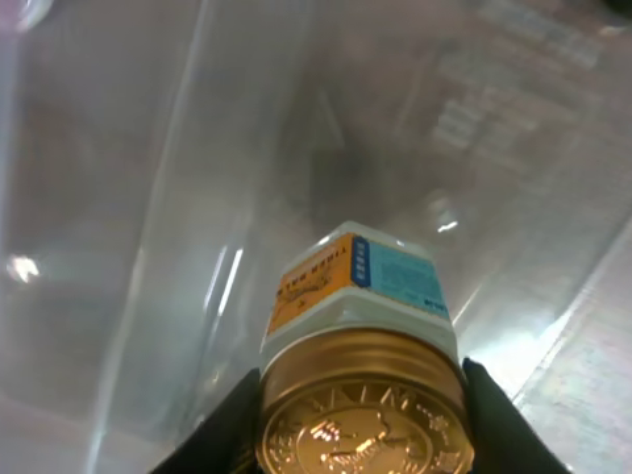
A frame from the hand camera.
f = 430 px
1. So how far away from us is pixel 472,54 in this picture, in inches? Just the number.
4.7
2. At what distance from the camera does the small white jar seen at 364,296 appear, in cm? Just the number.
8.3
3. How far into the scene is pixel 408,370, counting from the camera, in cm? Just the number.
7.2
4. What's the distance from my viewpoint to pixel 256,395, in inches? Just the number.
3.3
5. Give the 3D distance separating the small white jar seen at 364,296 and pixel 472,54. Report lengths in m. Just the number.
0.082
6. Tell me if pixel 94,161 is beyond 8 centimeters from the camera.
Yep.
